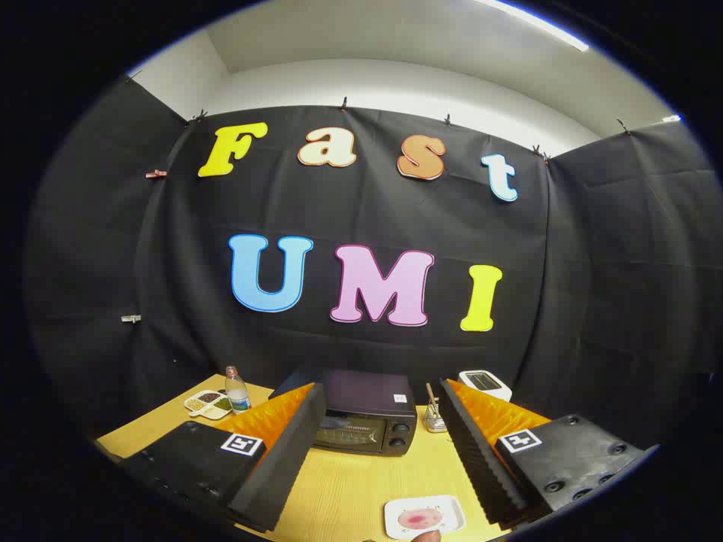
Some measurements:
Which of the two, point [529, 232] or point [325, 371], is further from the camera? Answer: point [529, 232]
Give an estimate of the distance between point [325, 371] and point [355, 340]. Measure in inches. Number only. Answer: 8.7
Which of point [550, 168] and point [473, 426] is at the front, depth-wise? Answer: point [473, 426]
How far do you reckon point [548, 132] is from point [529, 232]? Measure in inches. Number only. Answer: 38.7
